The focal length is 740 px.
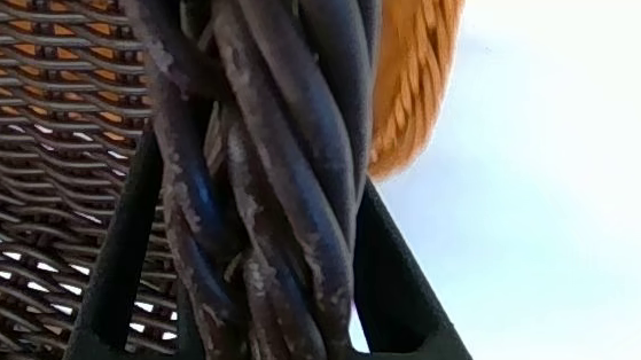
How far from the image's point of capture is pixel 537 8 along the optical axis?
0.398 meters

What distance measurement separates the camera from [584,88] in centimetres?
40.5

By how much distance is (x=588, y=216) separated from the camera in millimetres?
418

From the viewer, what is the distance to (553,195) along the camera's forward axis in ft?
1.375

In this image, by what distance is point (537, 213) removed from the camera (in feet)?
1.385

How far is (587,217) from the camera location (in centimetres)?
41.9

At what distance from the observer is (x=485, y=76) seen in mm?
409
